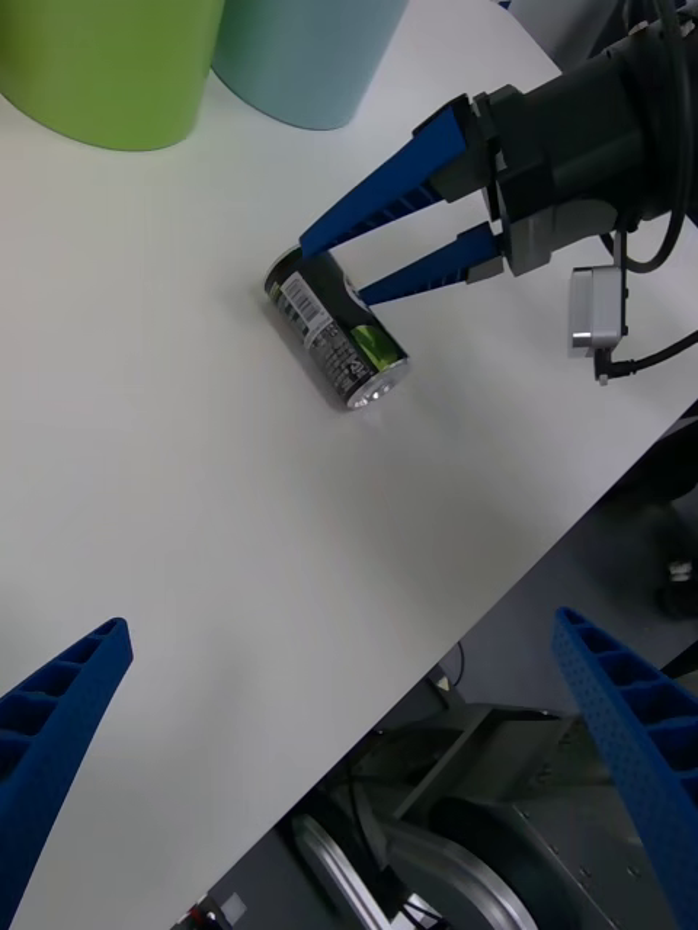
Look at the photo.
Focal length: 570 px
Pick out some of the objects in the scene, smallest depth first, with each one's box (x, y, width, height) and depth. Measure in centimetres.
green bin: [0, 0, 222, 150]; 36.3 cm
black can: [265, 247, 144, 163]; 36.3 cm
light blue bin: [214, 0, 193, 129]; 45.8 cm

